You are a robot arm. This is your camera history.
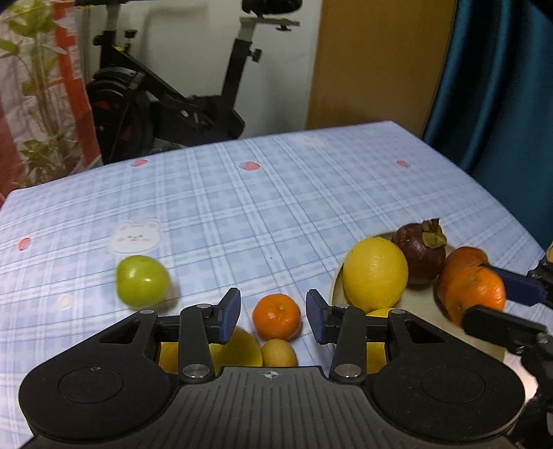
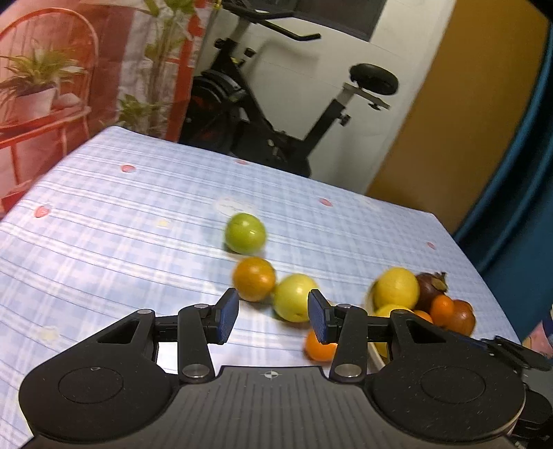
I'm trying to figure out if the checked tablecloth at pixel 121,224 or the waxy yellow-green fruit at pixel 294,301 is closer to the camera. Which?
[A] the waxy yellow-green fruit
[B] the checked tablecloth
A
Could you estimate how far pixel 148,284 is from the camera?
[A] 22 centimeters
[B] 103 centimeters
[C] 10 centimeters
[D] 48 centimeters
A
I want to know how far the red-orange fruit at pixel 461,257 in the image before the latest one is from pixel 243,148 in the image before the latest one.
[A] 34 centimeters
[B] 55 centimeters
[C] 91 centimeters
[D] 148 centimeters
A
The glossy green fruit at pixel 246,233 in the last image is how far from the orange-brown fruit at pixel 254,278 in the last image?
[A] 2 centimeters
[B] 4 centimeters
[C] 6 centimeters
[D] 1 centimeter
C
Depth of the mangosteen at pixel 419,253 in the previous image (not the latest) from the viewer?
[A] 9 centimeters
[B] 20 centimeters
B
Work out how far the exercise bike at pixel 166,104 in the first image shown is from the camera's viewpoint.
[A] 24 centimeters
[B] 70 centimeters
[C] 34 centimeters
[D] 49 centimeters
B
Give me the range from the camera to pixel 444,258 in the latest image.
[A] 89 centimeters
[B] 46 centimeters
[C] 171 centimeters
B
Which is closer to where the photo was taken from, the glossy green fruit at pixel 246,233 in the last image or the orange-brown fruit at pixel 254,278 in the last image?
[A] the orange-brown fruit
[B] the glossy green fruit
A
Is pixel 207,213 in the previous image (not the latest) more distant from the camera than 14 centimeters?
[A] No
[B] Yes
B
